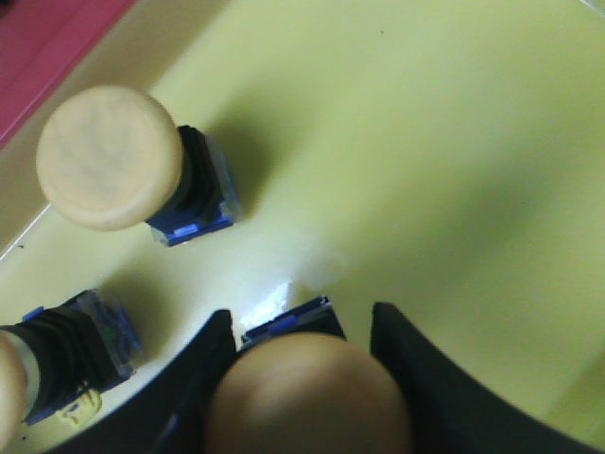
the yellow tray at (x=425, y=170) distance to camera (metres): 0.185
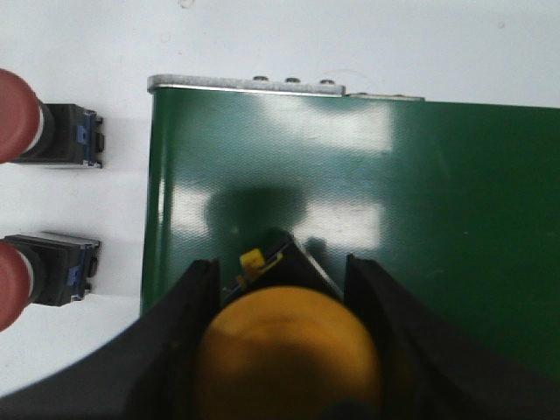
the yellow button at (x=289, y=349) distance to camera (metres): 0.092
